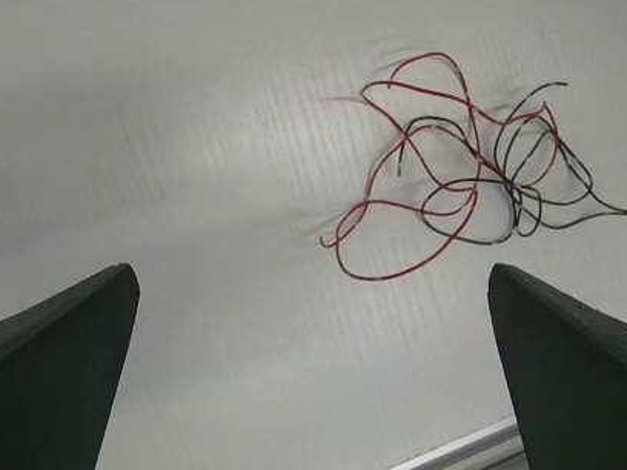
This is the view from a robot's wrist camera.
Input: What's the distance to pixel (477, 65) from the camera position?
Output: 29.9 cm.
Input: What's the distance to pixel (530, 295) from the camera position?
Output: 11.9 cm.
Input: What's the distance to pixel (202, 160) from the camera position?
Output: 27.3 cm.
Input: What's the distance to pixel (486, 446) from the camera position?
Output: 33.3 cm.
Input: What's the distance to pixel (83, 311) from the camera position?
Output: 11.4 cm.
Input: What's the distance to pixel (37, 29) from the camera position?
Output: 24.9 cm.
Input: How far do you reckon pixel (477, 65) is from pixel (220, 395)?
Output: 21.1 cm.
